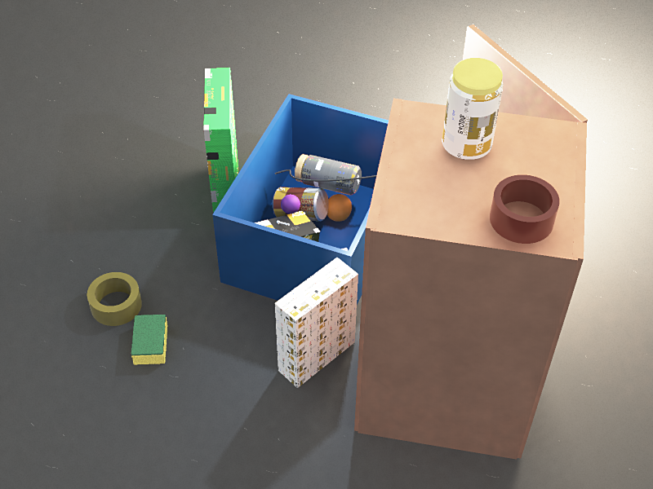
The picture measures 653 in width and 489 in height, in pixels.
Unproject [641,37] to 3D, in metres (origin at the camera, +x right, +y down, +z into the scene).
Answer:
(0.873, -0.575, 2.781)

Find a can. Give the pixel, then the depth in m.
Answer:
(308, 201), 2.226 m

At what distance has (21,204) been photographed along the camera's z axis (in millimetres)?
2350

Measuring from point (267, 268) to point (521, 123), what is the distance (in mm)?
672

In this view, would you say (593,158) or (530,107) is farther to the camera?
(593,158)

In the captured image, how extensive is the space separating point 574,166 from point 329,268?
54.1cm

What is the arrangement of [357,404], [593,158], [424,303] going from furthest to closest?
[593,158], [357,404], [424,303]

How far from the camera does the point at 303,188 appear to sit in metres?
2.256

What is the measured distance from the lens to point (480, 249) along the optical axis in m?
1.496

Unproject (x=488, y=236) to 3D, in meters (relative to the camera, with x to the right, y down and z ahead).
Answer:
(0.242, -0.012, 1.503)

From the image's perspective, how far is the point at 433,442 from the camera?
6.356 ft

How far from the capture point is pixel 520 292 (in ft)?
5.098

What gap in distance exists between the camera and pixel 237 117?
2.553 meters

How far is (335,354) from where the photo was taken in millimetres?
2068

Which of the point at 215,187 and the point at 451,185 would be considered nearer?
the point at 451,185

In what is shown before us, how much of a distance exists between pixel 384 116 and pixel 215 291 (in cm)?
68.7

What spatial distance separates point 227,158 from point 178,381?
0.483m

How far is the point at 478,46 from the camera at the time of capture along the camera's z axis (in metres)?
1.832
